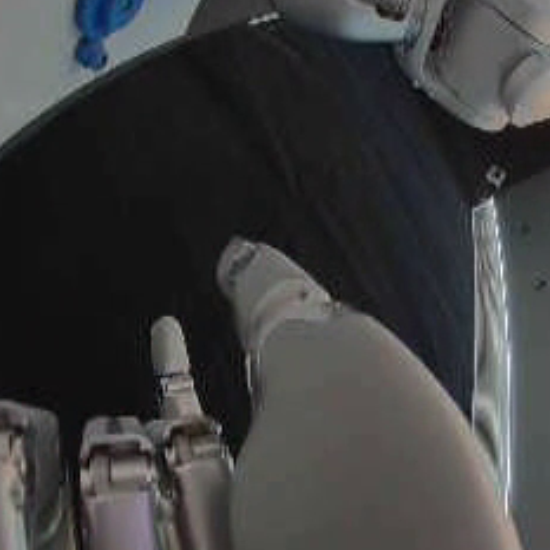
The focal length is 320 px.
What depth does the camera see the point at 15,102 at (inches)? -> About 6.8 inches
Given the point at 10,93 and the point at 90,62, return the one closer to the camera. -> The point at 10,93
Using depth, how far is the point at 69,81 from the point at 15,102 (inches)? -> About 2.1 inches
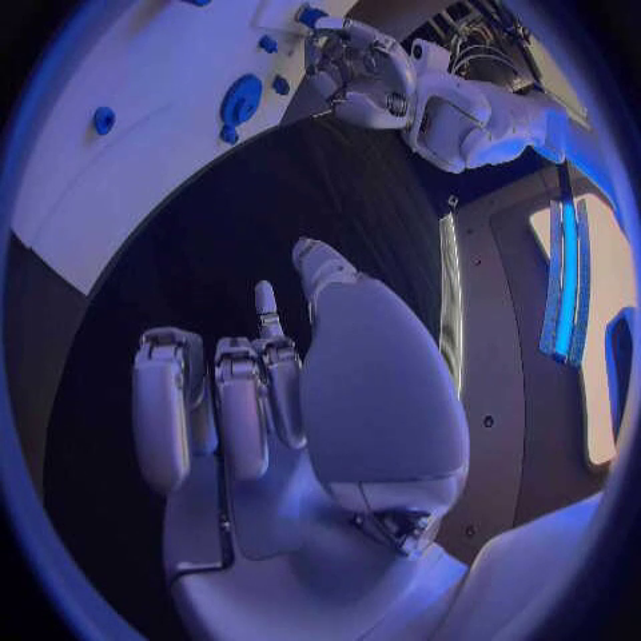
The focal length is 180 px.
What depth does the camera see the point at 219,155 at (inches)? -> About 8.0 inches
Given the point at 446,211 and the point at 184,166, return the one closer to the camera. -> The point at 184,166
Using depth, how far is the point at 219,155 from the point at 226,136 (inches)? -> About 1.6 inches
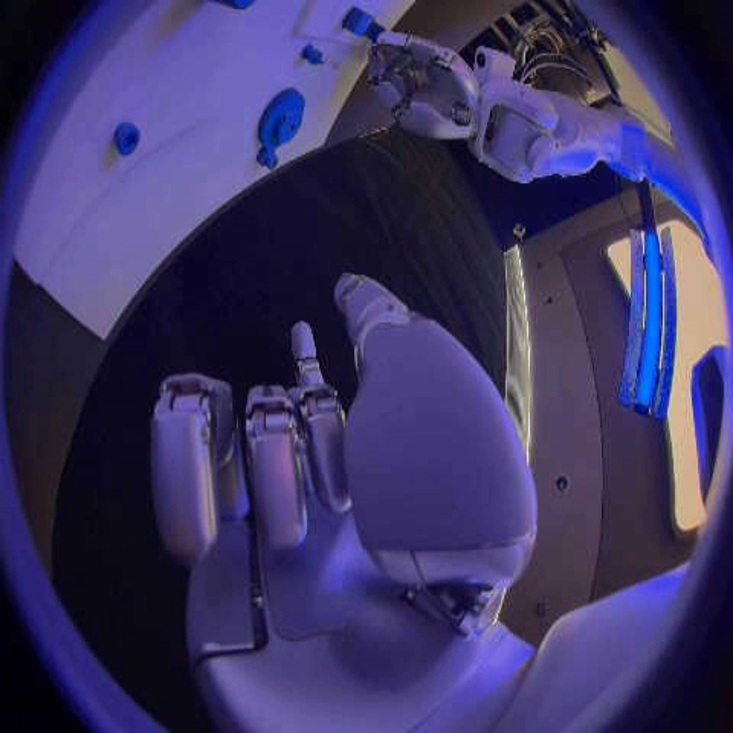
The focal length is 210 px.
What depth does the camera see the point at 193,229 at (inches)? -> About 6.4 inches
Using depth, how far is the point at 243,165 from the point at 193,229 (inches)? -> About 3.1 inches
